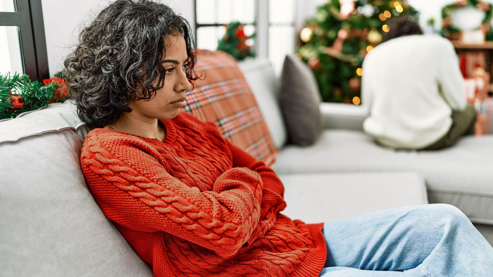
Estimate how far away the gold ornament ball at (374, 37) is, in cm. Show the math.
Opposite edges: (367, 37), (382, 37)
Actual size ~ 13.1 cm
Apparent size = 382 - 367 = 15 px
Focal length ~ 400 px
Distance = focal length * actual size / apparent size = 400 * 13.1 / 15 = 349.3 cm
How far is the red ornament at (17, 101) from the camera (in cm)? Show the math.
Opposite edges: (16, 93), (16, 110)
Actual size ~ 4.0 cm
Apparent size = 110 - 93 = 17 px
Distance = focal length * actual size / apparent size = 400 * 4.0 / 17 = 94.1 cm
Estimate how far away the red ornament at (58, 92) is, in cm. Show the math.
Opposite edges: (53, 76), (59, 101)
Actual size ~ 7.0 cm
Apparent size = sqrt((59 - 53)**2 + (101 - 76)**2) = 26 px
Distance = focal length * actual size / apparent size = 400 * 7.0 / 26 = 107.7 cm
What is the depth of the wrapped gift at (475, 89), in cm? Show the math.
Opposite edges: (471, 78), (471, 99)
Actual size ~ 16.0 cm
Apparent size = 99 - 78 = 21 px
Distance = focal length * actual size / apparent size = 400 * 16.0 / 21 = 304.8 cm
